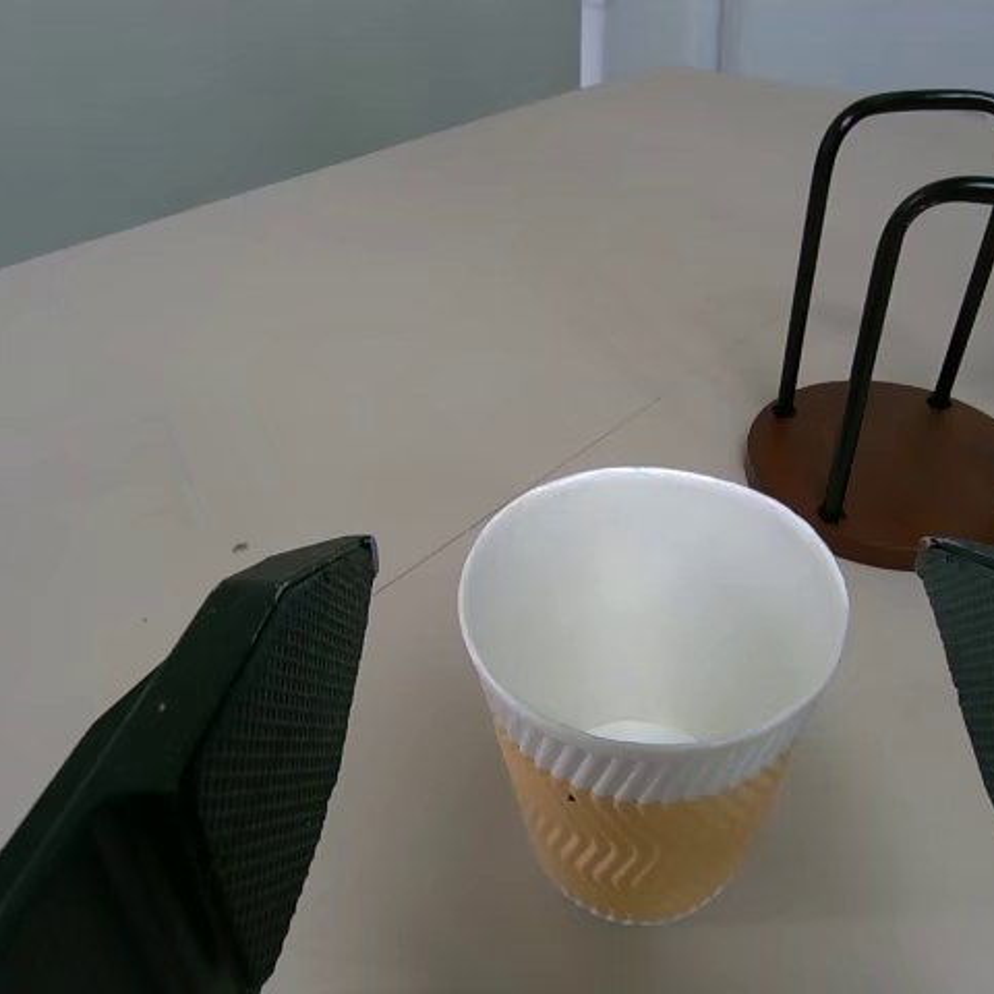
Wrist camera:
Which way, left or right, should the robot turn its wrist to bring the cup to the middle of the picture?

Right

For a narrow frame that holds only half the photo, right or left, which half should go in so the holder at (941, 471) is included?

Right

